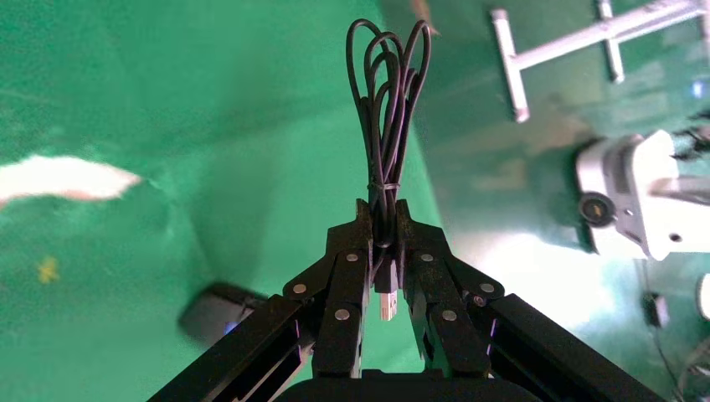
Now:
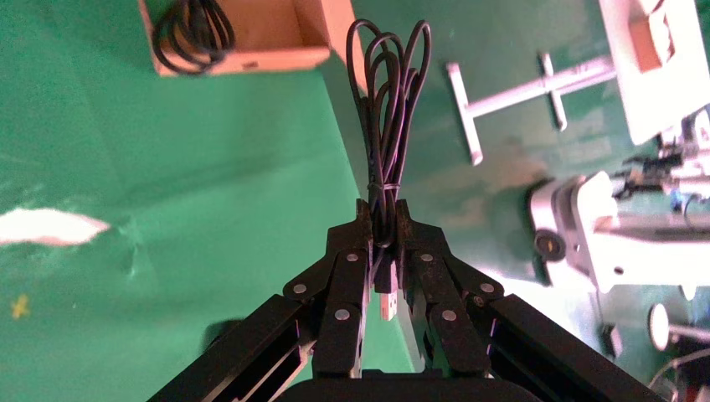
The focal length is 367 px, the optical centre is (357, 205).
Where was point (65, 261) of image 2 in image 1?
[94, 218]
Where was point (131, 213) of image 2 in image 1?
[163, 164]
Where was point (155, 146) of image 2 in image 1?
[187, 86]
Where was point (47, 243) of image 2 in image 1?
[72, 197]
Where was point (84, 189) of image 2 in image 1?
[110, 135]
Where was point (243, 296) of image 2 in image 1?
[291, 259]
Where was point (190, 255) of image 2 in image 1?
[232, 213]
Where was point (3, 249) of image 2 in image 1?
[23, 203]
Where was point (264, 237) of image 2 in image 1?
[312, 193]
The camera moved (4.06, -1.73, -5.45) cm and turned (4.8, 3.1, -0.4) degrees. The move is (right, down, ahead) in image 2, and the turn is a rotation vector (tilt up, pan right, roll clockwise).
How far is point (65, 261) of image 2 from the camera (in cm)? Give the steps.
In image 1: (94, 218)
Lens distortion: small
Without the rotation = (94, 218) rotated by (-4.8, -3.1, 0.4) degrees = (61, 248)
Shift in y = 248 - 261 = -13 px
Pixels from centre = 248 - 205 = 43 px
Depth = (focal length × move down - pixels from centre × move ahead) / shift = (367 × (-1.73) - 43 × (-5.45)) / (-13) = (-634.91 - (-234.35)) / (-13) = -400.56 / (-13) = 30.8 cm
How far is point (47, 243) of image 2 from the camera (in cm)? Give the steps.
In image 1: (72, 197)
Lens distortion: small
Without the rotation = (72, 197) rotated by (-4.8, -3.1, 0.4) degrees = (38, 226)
Shift in y = 226 - 243 = -17 px
Pixels from centre = 226 - 205 = 21 px
Depth = (focal length × move down - pixels from centre × move ahead) / shift = (367 × (-1.73) - 21 × (-5.45)) / (-17) = (-634.91 - (-114.45)) / (-17) = -520.46 / (-17) = 30.6 cm
